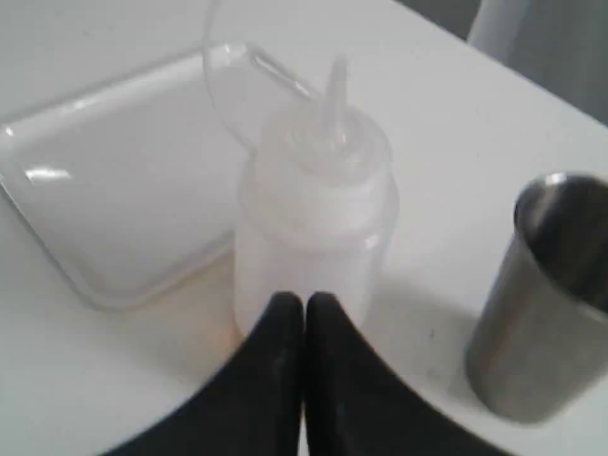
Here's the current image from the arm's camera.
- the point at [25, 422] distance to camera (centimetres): 31.4
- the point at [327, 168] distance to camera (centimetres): 21.5
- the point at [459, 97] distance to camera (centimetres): 55.4
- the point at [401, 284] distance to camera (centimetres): 40.2
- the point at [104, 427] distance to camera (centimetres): 31.7
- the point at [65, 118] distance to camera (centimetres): 46.3
